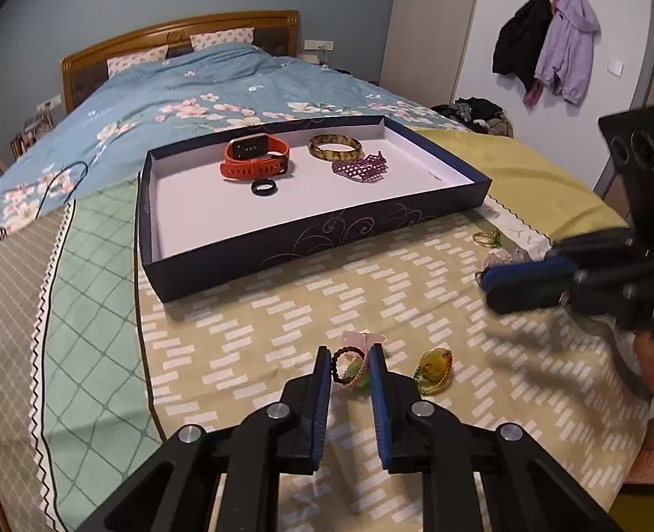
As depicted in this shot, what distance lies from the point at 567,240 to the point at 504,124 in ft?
5.729

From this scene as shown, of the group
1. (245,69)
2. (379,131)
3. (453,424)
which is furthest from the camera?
(245,69)

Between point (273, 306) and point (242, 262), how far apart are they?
0.106ft

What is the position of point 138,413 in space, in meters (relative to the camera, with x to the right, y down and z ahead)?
(-0.094, 0.070, 0.107)

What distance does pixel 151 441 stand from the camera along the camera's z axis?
0.099 meters

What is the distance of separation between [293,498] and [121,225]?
23.9 cm

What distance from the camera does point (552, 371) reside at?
13.7cm

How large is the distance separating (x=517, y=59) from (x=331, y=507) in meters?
1.870

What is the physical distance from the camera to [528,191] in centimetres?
32.0

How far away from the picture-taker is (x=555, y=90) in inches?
39.56

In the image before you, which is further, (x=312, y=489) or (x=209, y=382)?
(x=209, y=382)

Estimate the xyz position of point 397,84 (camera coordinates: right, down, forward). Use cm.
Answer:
(59.1, -161.6, 218.1)

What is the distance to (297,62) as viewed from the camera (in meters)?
1.496

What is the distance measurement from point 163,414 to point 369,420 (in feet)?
0.324

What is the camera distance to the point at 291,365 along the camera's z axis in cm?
13.8

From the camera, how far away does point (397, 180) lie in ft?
0.929

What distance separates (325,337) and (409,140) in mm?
286

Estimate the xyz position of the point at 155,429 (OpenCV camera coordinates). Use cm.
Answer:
(-8.2, 7.5, 10.4)

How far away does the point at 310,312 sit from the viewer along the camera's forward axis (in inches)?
6.43

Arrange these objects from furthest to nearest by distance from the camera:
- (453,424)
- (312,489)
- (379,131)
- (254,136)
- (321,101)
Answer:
(321,101)
(379,131)
(254,136)
(312,489)
(453,424)

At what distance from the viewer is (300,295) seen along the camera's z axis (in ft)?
0.563

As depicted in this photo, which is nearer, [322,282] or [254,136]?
[322,282]

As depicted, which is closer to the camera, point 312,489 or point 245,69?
point 312,489
